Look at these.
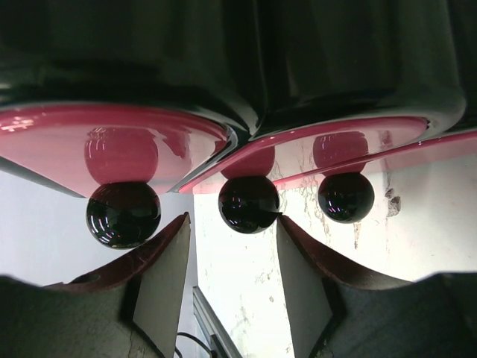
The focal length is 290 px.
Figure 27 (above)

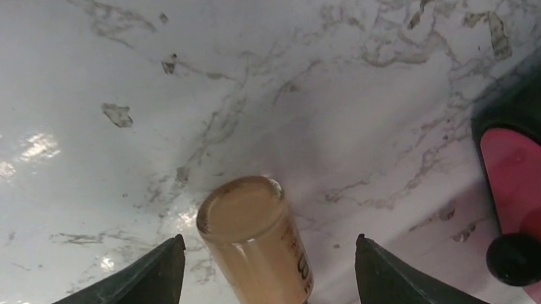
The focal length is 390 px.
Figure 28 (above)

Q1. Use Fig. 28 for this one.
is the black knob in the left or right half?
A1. Right

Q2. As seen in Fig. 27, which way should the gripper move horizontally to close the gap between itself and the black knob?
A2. Left

